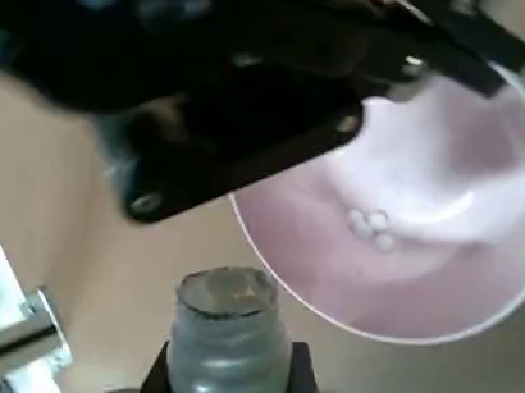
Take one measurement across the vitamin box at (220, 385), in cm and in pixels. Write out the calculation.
Actual size ≈ 2.9 cm
Opposite edges: (170, 385), (287, 385)
Size in the image = 287 − 170 = 117 px
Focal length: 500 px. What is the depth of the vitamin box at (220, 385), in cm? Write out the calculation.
Distance from the camera = focal length × actual size ÷ size in the image = 500 × 2.9 ÷ 117 = 12.4 cm
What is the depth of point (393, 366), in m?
0.34
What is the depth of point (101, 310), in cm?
45.5
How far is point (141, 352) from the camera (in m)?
0.44
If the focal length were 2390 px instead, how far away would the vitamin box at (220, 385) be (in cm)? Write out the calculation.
Distance from the camera = focal length × actual size ÷ size in the image = 2390 × 2.9 ÷ 117 = 59.2 cm
